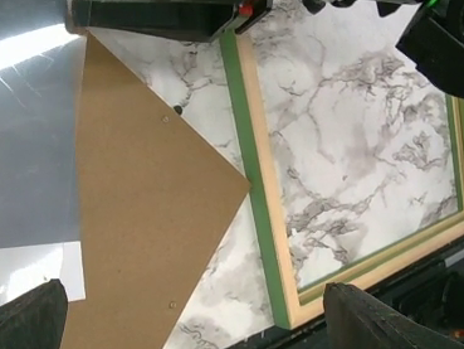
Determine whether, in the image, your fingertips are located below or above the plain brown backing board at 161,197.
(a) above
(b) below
b
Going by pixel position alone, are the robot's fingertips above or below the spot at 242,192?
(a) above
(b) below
b
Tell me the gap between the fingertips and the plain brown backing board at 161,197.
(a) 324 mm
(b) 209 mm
b
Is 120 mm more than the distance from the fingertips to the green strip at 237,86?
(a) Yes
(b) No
b
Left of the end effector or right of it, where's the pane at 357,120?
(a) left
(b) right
b
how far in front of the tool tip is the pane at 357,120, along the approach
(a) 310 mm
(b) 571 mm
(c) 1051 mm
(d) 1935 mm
a
